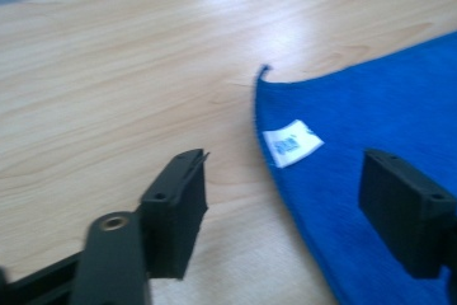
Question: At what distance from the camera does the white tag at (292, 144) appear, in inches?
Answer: About 6.2 in.

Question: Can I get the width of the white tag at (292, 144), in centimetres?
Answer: About 2.9 cm.

